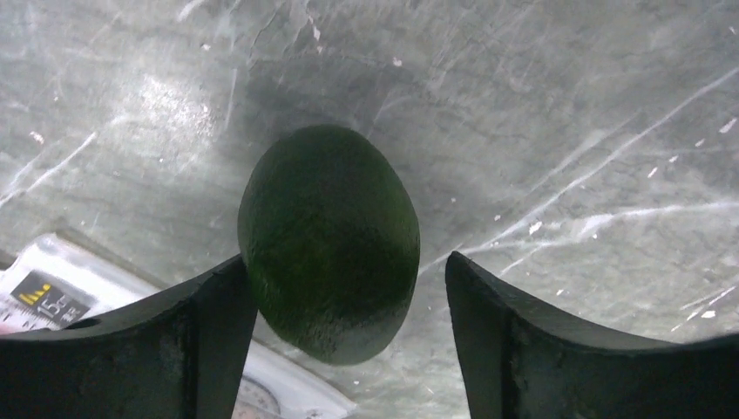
### Need depth of the spot at pixel x=123, y=240 from the camera. (in metres) Use a full sentence.
The camera is separated from the spot at pixel x=123, y=240 by 0.146m.

### Which sits further from the lens, the spot at pixel x=74, y=185 or the spot at pixel x=355, y=338? Use a full sentence.
Between the spot at pixel x=355, y=338 and the spot at pixel x=74, y=185, the greater distance from the camera belongs to the spot at pixel x=74, y=185.

### Where along the depth axis is the spot at pixel x=571, y=73, counting from the camera, in metres? Use a full sentence.
From the viewpoint of this photo, the spot at pixel x=571, y=73 is 0.129m away.

### Give me the range from the camera to the spot at pixel x=603, y=256. (in metres) Use a full sentence.
The picture puts the spot at pixel x=603, y=256 at a depth of 0.181m.

### How far does the camera sit from the spot at pixel x=540, y=27, in metres? Use a full sentence.
Looking through the camera, the spot at pixel x=540, y=27 is about 0.120m away.

### Estimate how far from the lens the spot at pixel x=522, y=72 is. (in metres) Use a full sentence.
The range from the camera to the spot at pixel x=522, y=72 is 0.127m.

